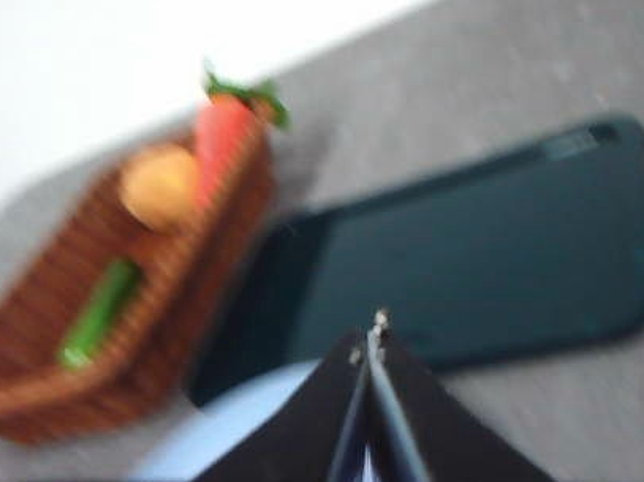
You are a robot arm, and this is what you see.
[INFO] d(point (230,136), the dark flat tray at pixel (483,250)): 0.230 metres
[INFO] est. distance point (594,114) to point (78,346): 0.349 metres
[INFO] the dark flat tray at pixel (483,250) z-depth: 0.373 metres
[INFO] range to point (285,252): 0.491 metres
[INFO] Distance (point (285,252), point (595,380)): 0.254 metres
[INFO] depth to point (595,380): 0.280 metres
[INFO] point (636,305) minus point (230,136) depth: -0.235 metres
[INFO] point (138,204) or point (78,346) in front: point (78,346)
